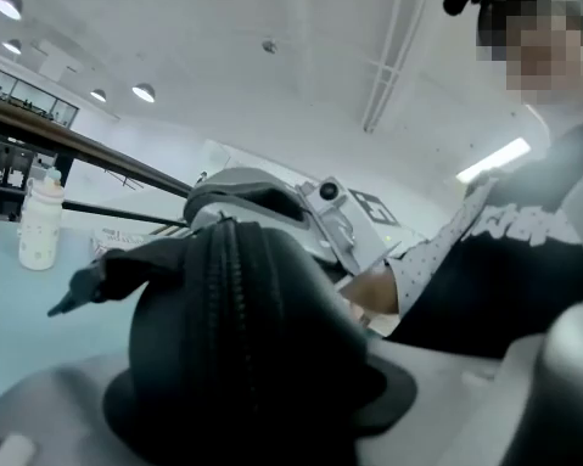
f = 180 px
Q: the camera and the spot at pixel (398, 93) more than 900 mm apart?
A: yes
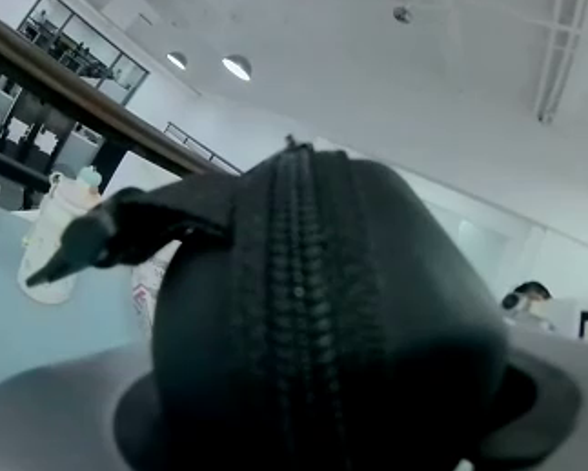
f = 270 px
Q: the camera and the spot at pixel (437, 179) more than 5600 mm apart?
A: no
